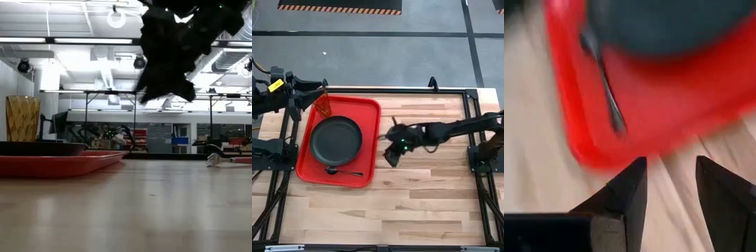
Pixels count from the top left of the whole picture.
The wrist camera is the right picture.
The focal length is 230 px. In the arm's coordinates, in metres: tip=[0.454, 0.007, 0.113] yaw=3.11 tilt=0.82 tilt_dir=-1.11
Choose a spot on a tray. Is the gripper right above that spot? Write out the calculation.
Tray: pixel (705, 98)
Going straight down, the gripper lands at: (720, 184)
Gap right in the image ≈ -0.006 m
Gap up in the image ≈ 0.085 m
Image right, in the arm's axes = (cos(yaw), sin(yaw)) = (cos(3.11), sin(3.11)) = (-1.000, 0.032)
Image up, in the arm's axes = (-sin(yaw), cos(yaw)) = (-0.032, -1.000)
Move = gap right × image right + gap up × image up = -0.006 × (-1.000, 0.032) + 0.085 × (-0.032, -1.000) = (0.003, -0.085) m
Target = tip + move = (0.454, 0.007) + (0.003, -0.085) = (0.457, -0.078) m
Distance to move = √(0.003² + (-0.085)²) = 0.085 m
Lined up (within 0.02 m)? 0.085 ≥ 0.02, so no
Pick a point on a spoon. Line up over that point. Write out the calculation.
Spoon: pixel (607, 88)
Going straight down, the gripper lands at: (720, 184)
Gap right in the image ≈ -0.124 m
Gap up in the image ≈ 0.121 m
Image right, in the arm's axes = (cos(yaw), sin(yaw)) = (cos(3.11), sin(3.11)) = (-1.000, 0.032)
Image up, in the arm's axes = (-sin(yaw), cos(yaw)) = (-0.032, -1.000)
Move = gap right × image right + gap up × image up = -0.124 × (-1.000, 0.032) + 0.121 × (-0.032, -1.000) = (0.120, -0.125) m
Target = tip + move = (0.454, 0.007) + (0.120, -0.125) = (0.574, -0.118) m
Distance to move = √(0.120² + (-0.125)²) = 0.173 m
Lined up before moving (within 0.02 m)? 0.173 ≥ 0.02, so no
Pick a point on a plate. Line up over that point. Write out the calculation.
Plate: pixel (668, 20)
Going straight down, the gripper lands at: (720, 184)
Gap right in the image ≈ -0.036 m
Gap up in the image ≈ 0.183 m
Image right, in the arm's axes = (cos(yaw), sin(yaw)) = (cos(3.11), sin(3.11)) = (-1.000, 0.032)
Image up, in the arm's axes = (-sin(yaw), cos(yaw)) = (-0.032, -1.000)
Move = gap right × image right + gap up × image up = -0.036 × (-1.000, 0.032) + 0.183 × (-0.032, -1.000) = (0.030, -0.184) m
Target = tip + move = (0.454, 0.007) + (0.030, -0.184) = (0.484, -0.177) m
Distance to move = √(0.030² + (-0.184)²) = 0.186 m
Lined up before moving (within 0.02 m)? 0.186 ≥ 0.02, so no
